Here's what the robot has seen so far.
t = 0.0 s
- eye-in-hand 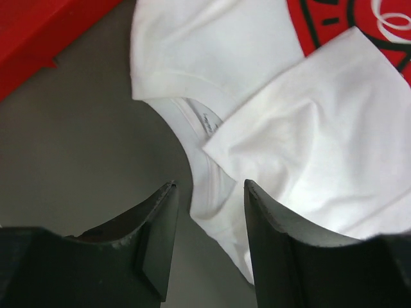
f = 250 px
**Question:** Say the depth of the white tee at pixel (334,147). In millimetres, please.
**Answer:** 247 millimeters

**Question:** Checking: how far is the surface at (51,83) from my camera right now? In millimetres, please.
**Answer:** 263 millimeters

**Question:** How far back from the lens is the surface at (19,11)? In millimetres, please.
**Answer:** 243 millimeters

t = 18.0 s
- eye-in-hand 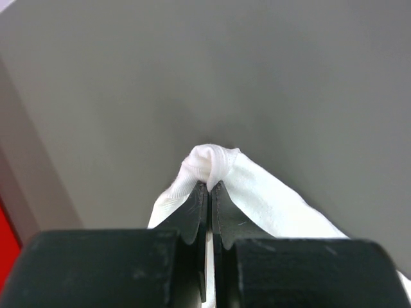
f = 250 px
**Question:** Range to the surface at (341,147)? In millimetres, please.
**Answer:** 134 millimeters

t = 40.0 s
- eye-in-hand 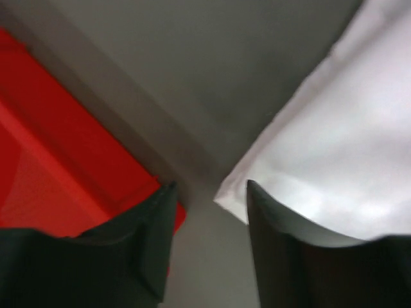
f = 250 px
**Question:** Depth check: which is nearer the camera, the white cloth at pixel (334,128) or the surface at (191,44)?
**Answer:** the white cloth at pixel (334,128)

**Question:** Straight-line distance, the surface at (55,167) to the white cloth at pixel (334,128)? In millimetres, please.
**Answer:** 185 millimeters

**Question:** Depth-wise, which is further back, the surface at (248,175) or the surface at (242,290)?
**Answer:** the surface at (242,290)

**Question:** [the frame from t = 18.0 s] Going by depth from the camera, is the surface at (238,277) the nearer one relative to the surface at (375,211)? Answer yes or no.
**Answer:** yes

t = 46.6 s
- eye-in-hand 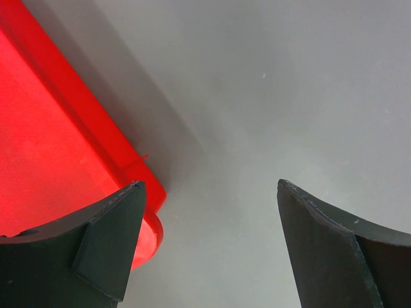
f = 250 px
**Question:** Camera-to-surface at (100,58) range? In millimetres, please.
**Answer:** 214 millimeters

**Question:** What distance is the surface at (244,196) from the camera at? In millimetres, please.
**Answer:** 225 millimeters

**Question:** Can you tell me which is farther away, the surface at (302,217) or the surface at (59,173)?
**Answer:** the surface at (59,173)

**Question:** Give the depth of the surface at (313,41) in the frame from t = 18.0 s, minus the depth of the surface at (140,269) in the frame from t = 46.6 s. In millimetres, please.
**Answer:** -126 millimeters

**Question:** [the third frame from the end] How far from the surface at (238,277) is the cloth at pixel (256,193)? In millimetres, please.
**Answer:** 112 millimeters

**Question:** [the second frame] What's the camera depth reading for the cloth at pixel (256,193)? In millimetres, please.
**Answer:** 141 millimeters

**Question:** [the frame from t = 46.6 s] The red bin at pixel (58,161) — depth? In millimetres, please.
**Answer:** 241 millimeters

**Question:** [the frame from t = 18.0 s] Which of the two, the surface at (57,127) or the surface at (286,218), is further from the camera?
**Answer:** the surface at (57,127)

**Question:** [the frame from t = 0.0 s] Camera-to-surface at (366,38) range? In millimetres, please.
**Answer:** 225 millimeters

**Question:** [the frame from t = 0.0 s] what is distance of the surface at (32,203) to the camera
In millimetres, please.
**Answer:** 296 millimeters

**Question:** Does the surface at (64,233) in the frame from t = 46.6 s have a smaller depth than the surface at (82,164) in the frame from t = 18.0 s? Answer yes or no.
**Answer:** yes

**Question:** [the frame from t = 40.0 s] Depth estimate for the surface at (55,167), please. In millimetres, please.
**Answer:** 170 millimeters

